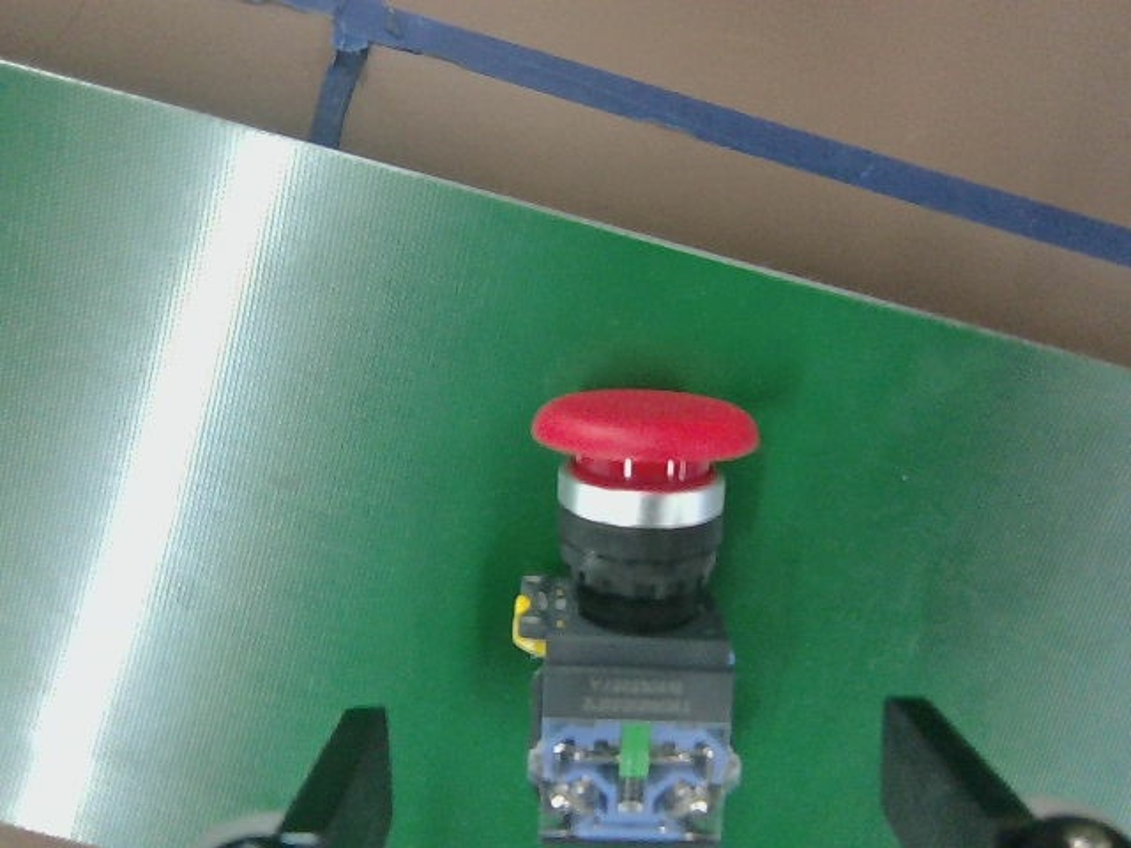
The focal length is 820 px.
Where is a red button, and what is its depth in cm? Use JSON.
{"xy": [626, 437], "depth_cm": 14.4}
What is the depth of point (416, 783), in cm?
17.2
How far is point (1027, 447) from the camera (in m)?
0.165
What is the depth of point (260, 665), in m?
0.169
